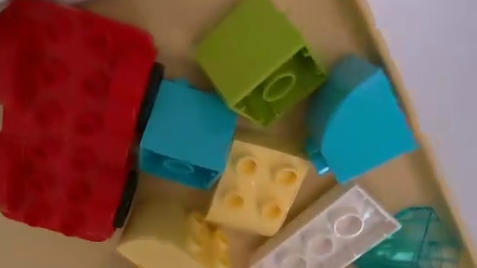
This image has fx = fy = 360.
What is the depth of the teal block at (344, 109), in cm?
13.4
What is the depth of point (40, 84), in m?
0.127
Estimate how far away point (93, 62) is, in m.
0.125
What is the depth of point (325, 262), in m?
0.175
